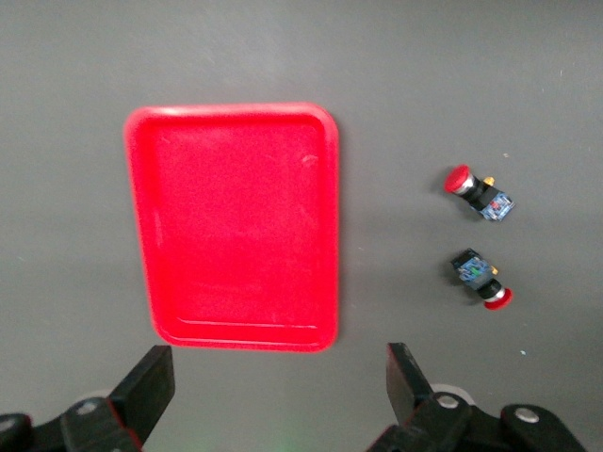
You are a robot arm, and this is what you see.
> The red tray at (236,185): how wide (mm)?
Around 268 millimeters.
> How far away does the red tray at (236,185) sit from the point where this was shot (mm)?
Around 485 millimeters.
